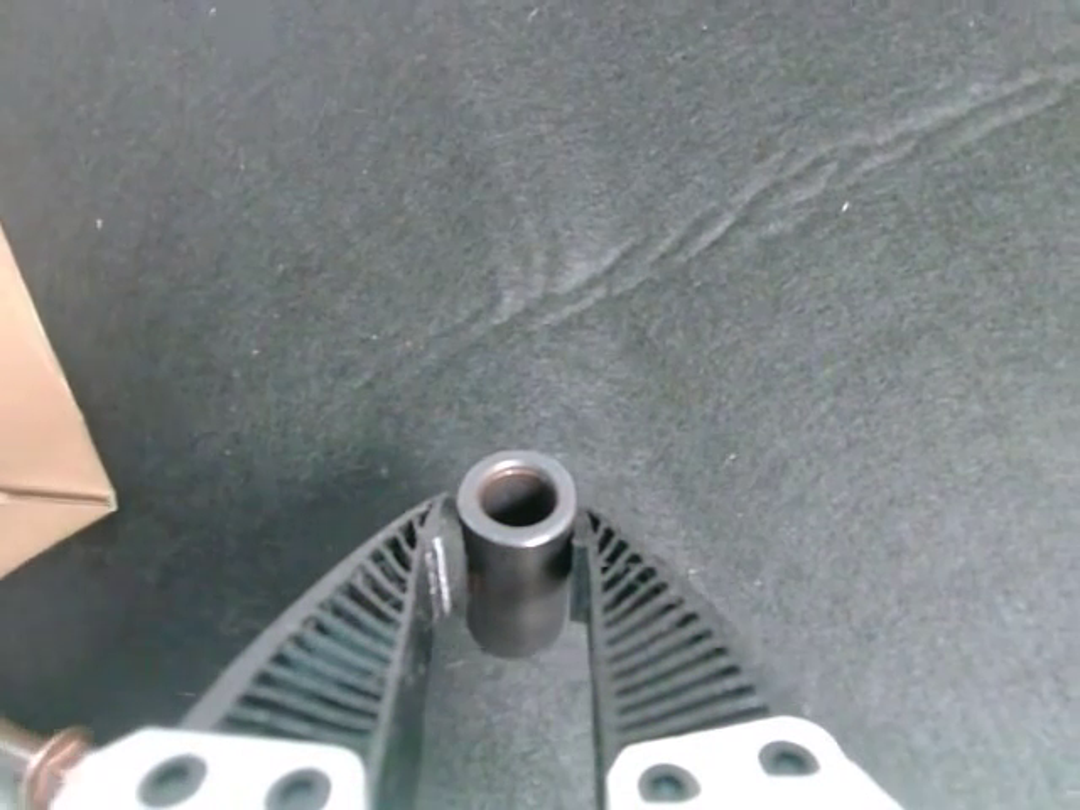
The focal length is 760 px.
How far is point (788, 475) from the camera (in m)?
0.19
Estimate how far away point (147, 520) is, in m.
0.20
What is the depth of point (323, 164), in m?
0.22
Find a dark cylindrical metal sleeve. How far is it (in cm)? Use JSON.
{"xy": [515, 591], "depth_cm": 12.7}
